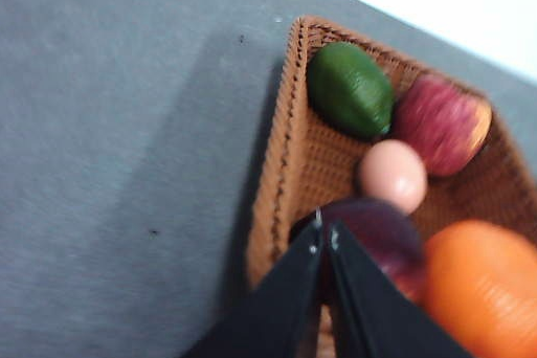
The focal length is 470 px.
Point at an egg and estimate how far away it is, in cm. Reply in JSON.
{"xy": [393, 175], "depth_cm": 29.8}
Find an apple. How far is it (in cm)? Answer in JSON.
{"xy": [442, 122], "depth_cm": 34.6}
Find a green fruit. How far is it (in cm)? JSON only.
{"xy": [351, 89], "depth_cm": 35.3}
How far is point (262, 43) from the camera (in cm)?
46.3
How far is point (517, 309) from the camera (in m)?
0.221
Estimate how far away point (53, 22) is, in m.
0.339
